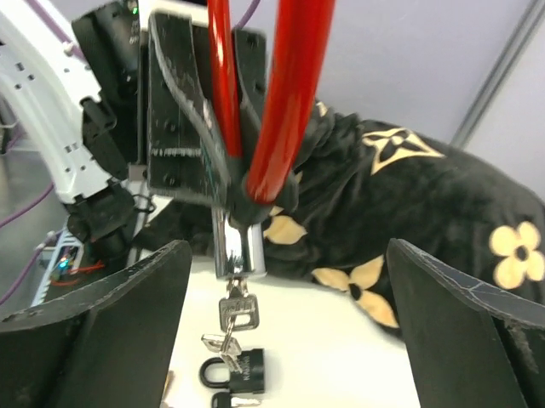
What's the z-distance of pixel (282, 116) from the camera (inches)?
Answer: 4.0
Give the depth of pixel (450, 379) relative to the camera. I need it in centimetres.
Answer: 8.8
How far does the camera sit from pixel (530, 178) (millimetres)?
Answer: 700
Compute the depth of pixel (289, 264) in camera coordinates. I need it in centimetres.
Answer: 60.8
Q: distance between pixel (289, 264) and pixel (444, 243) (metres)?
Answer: 0.243
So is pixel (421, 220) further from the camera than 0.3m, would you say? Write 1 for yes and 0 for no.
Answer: 1
